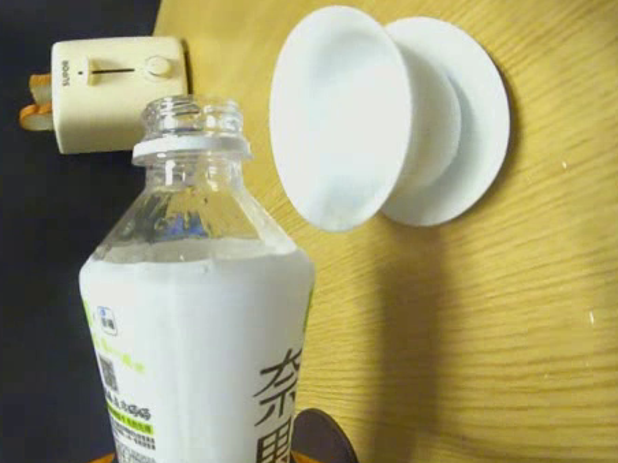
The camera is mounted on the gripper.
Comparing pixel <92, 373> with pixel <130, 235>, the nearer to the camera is pixel <130, 235>.
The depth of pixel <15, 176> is 51.7 cm.
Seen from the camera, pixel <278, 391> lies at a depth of 9.6 cm.
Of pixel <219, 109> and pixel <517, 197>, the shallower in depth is pixel <219, 109>.
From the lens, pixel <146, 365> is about 8.3 cm away.
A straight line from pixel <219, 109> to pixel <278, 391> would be 7.8 cm long.
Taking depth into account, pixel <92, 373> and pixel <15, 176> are 34.1 cm apart.
